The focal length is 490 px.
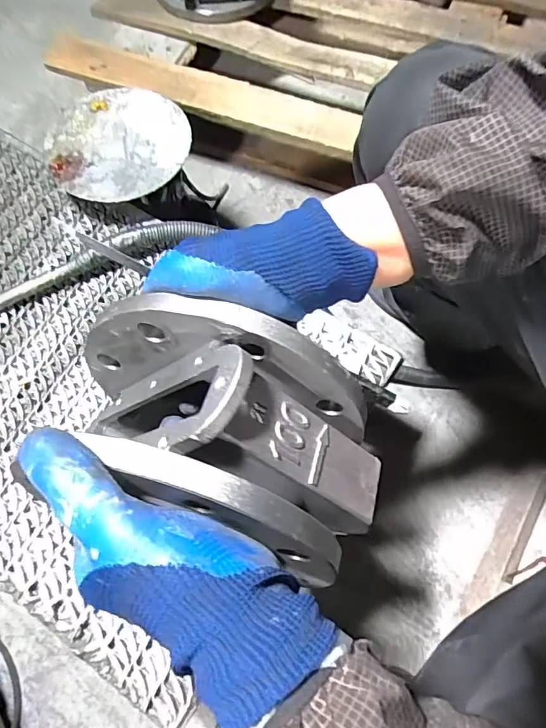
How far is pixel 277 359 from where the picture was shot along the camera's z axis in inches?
11.64

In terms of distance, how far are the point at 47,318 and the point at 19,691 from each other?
0.44 metres

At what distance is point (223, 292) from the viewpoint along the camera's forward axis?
0.28 metres

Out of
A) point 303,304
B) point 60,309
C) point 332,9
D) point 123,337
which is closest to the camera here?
point 303,304

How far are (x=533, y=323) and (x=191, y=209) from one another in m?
0.52

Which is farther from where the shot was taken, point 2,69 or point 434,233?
point 2,69

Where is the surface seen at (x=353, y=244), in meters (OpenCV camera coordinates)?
(0.044, -0.066, 0.267)

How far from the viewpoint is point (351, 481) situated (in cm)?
30.4

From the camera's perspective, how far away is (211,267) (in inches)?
10.76

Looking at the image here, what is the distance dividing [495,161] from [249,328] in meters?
0.15

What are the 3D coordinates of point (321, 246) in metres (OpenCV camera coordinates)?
(0.027, -0.065, 0.267)

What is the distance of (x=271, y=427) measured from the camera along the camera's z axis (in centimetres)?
27.3

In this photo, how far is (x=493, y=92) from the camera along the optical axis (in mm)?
265

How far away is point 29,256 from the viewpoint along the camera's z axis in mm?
561

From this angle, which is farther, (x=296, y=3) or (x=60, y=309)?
(x=296, y=3)

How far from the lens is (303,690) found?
176 mm

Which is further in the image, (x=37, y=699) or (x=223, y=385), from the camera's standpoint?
(x=37, y=699)

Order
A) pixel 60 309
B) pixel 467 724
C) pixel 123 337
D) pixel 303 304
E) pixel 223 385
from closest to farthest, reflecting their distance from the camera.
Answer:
pixel 467 724 → pixel 223 385 → pixel 303 304 → pixel 123 337 → pixel 60 309

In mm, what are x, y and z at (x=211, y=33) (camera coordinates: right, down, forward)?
(-97, -518, 759)

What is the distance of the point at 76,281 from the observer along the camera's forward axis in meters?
0.55

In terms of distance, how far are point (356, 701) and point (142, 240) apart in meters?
0.48

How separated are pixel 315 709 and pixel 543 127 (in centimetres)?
28.2

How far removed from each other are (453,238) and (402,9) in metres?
0.73
